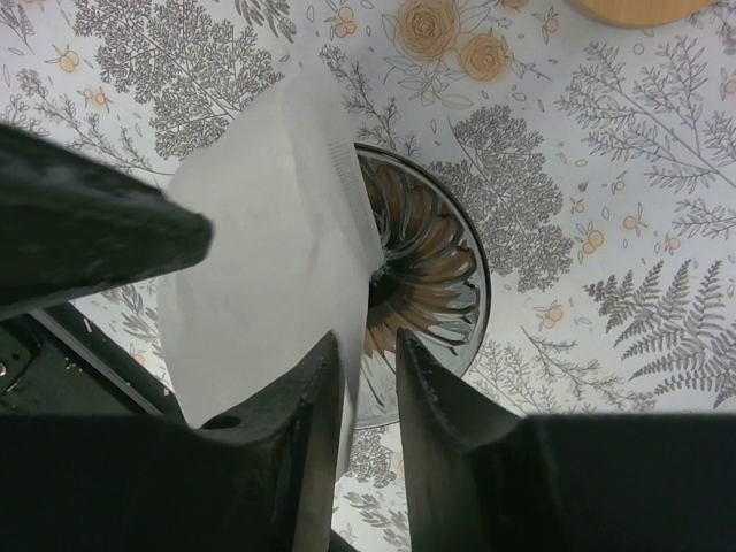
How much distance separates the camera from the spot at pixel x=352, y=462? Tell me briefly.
The distance between the lens and the spot at pixel x=352, y=462 is 38 centimeters.

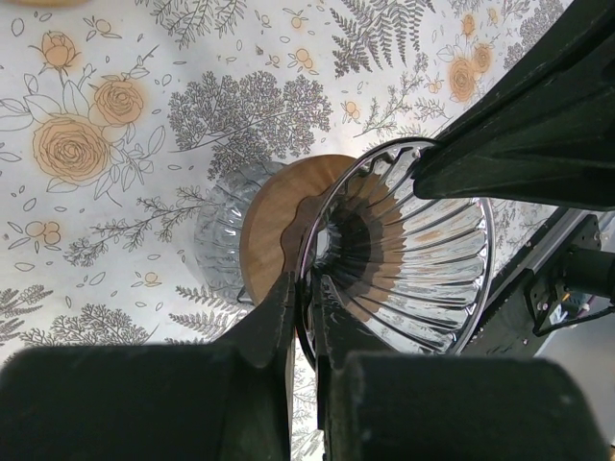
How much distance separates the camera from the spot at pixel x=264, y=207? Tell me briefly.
The distance between the lens and the spot at pixel x=264, y=207 is 18 centimeters.

